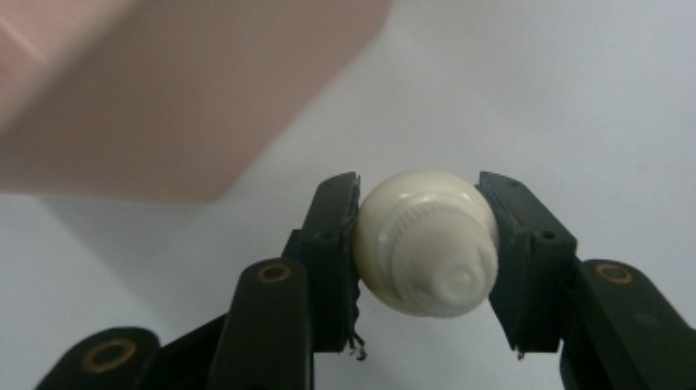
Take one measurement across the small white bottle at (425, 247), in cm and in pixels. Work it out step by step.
Real span ≈ 2.9 cm
Edge pixels: (425, 172), (425, 314)
Span in the image = 314 - 172 = 142 px
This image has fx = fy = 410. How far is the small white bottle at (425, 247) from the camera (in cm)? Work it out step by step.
Distance = focal length · real span / span in the image = 410 · 2.9 / 142 = 8.4 cm
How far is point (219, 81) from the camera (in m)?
0.121
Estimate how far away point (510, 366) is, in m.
0.187
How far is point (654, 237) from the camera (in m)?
0.195
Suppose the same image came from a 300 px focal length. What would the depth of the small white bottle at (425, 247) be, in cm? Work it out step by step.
Distance = focal length · real span / span in the image = 300 · 2.9 / 142 = 6.1 cm
